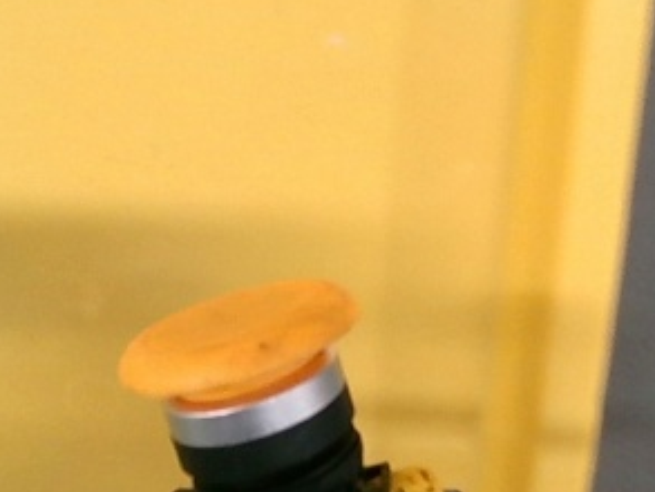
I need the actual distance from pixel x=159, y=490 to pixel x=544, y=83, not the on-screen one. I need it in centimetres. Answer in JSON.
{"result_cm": 15.5}
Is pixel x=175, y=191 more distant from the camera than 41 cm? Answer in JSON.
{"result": false}
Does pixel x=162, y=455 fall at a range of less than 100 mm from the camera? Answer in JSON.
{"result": false}
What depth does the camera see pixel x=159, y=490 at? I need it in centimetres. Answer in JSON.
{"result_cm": 25.0}
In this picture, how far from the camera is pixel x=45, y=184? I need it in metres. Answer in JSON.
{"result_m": 0.228}
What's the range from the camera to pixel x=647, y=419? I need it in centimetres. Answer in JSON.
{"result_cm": 24.6}
